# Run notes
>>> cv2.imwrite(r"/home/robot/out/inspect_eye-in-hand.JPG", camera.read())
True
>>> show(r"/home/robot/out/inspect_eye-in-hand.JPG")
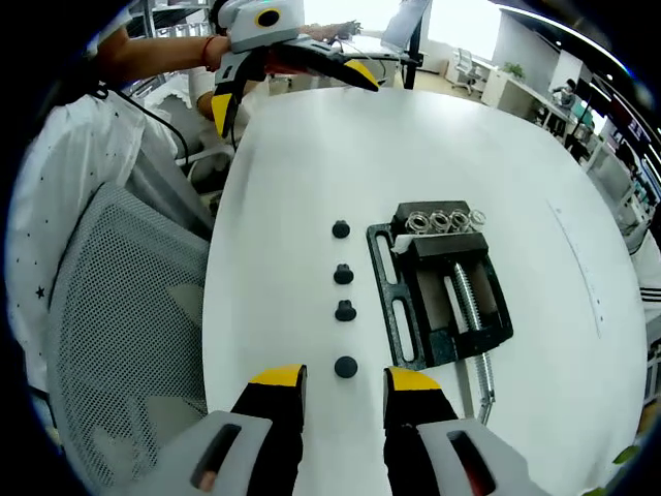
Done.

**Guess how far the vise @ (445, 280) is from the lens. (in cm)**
18.3 centimetres.

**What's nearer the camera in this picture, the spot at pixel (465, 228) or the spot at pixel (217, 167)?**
The spot at pixel (465, 228).

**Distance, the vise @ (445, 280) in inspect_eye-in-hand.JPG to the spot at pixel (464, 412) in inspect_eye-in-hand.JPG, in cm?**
13.2 centimetres.

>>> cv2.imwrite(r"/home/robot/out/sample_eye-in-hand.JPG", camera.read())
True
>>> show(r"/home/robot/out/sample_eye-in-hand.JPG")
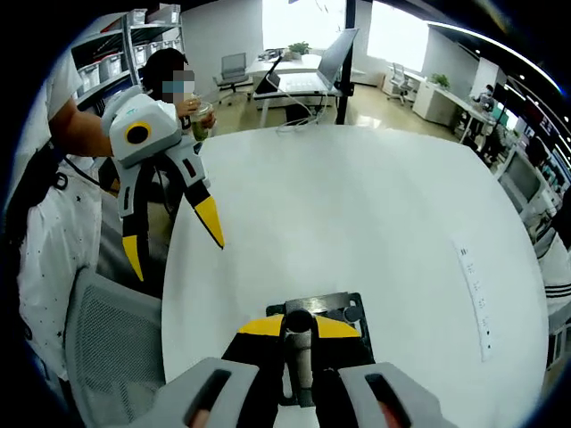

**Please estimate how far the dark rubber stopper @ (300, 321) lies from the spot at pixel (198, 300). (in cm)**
20.9 centimetres.

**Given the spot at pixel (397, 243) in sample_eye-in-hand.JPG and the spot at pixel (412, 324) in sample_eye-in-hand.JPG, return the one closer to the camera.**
The spot at pixel (412, 324) in sample_eye-in-hand.JPG.

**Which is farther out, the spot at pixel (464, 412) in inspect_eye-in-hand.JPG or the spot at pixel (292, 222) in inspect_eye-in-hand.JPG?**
The spot at pixel (292, 222) in inspect_eye-in-hand.JPG.

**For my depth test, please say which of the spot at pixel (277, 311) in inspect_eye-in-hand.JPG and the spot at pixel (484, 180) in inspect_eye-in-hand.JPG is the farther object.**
The spot at pixel (484, 180) in inspect_eye-in-hand.JPG.

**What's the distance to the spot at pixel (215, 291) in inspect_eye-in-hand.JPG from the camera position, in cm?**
20.4 centimetres.

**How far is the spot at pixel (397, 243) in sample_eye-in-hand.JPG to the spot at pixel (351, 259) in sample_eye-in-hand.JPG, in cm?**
9.7 centimetres.

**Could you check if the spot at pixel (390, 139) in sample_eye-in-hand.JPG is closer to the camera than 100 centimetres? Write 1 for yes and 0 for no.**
1

